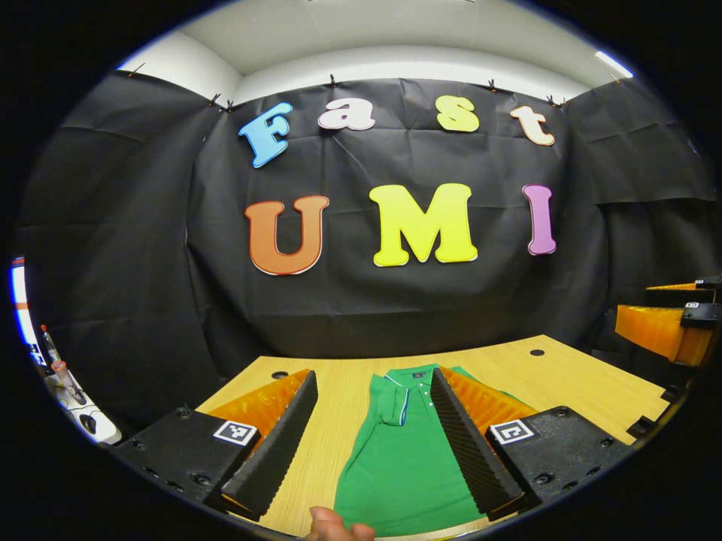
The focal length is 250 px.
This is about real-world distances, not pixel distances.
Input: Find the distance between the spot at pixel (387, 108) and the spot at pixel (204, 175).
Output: It comes to 0.804 metres.
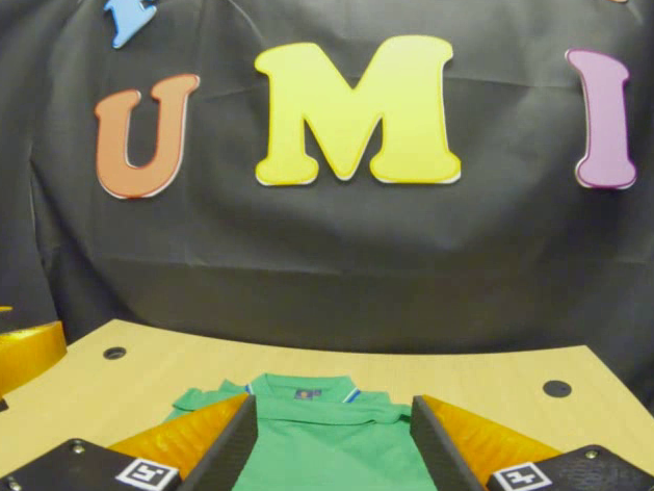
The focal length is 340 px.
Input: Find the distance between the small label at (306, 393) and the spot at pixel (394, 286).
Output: It comes to 0.260 metres.
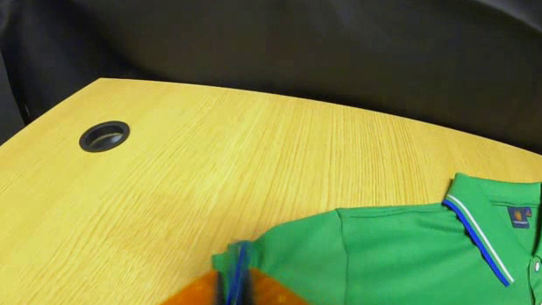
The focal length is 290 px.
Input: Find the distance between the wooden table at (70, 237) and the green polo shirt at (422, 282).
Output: It comes to 0.226 metres.
